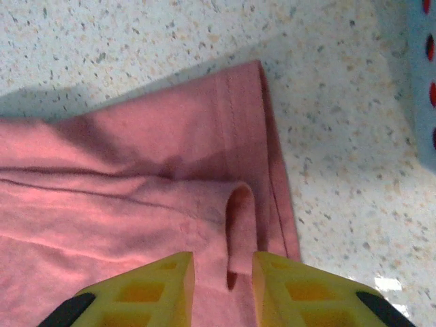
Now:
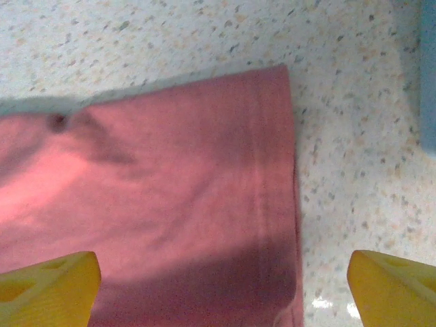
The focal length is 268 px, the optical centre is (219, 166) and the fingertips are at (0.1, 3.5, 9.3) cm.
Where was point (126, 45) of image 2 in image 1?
[105, 77]
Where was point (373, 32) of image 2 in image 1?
[356, 38]
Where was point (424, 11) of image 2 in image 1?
[410, 7]
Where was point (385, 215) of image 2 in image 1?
[387, 234]
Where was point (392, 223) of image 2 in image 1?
[395, 241]
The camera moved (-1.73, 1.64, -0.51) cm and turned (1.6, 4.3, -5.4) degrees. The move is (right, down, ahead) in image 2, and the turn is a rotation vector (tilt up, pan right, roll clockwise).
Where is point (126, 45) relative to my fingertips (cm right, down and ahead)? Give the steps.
Match in image 1: (105, 77)
Lens distortion: small
With the camera's turn undone = (105, 77) rotated by (-1.6, -4.3, 5.4) degrees = (91, 71)
Parallax in x = 91 - 126 = -35 px
Pixels from centre = 91 - 219 = -128 px
Depth = (focal length * move right - pixels from centre * move ahead) / parallax = (268 * (-1.73) - (-128) * (-0.51)) / (-35) = (-463.64 - 65.28) / (-35) = -528.92 / (-35) = 15.1 cm
Right of the camera = (x - centre x) * depth / focal length = (126 - 219) * 15.1 / 268 = -5.2 cm
Down from the camera = (y - centre y) * depth / focal length = (45 - 166) * 15.1 / 268 = -6.8 cm
Offset = (right, down, depth) - fingertips = (-5.2, -6.8, 15.1) - (0.1, 3.5, 9.3) = (-5.3, -10.3, 5.8) cm
If I closed now, would that point be between the fingertips? no
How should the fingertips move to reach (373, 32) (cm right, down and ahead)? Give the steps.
Match in image 1: (356, 38)
Lens distortion: small
With the camera's turn undone = (356, 38) rotated by (-1.6, -4.3, 5.4) degrees = (340, 63)
Parallax in x = 340 - 373 = -33 px
Pixels from centre = 340 - 219 = 121 px
Depth = (focal length * move right - pixels from centre * move ahead) / parallax = (268 * (-1.73) - 121 * (-0.51)) / (-33) = (-463.64 - (-61.71)) / (-33) = -401.93 / (-33) = 12.2 cm
Right of the camera: about 7.2 cm
Down from the camera: about -6.2 cm
Offset = (right, down, depth) - fingertips = (7.2, -6.2, 12.2) - (0.1, 3.5, 9.3) = (7.1, -9.7, 2.9) cm
If I closed now, would that point be between the fingertips? no
